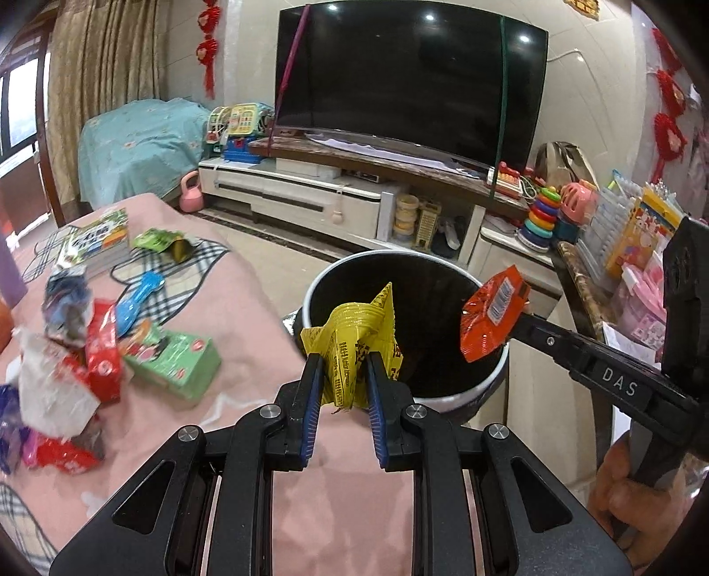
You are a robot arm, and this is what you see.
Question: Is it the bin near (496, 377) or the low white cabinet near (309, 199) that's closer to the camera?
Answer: The bin.

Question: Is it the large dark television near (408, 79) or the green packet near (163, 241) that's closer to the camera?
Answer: The green packet.

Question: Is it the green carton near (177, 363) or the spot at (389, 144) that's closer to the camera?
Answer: The green carton near (177, 363).

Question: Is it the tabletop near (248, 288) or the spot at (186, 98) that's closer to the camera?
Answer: The tabletop near (248, 288).

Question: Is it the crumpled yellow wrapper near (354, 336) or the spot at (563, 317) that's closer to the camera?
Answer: The crumpled yellow wrapper near (354, 336).

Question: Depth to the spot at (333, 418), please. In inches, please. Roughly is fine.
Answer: About 7 in.

